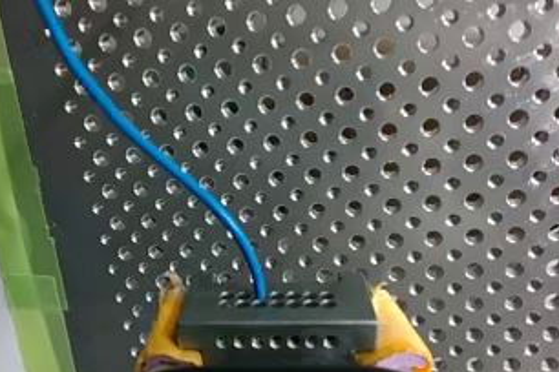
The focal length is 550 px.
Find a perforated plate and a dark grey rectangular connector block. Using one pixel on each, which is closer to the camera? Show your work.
Perforated plate: pixel (413, 134), depth ~ 27.6 cm
Dark grey rectangular connector block: pixel (300, 329), depth ~ 10.8 cm
Comparison: 10.8 < 27.6
Answer: dark grey rectangular connector block
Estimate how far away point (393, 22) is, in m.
0.259
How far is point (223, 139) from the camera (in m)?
0.296
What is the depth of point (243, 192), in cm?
30.5
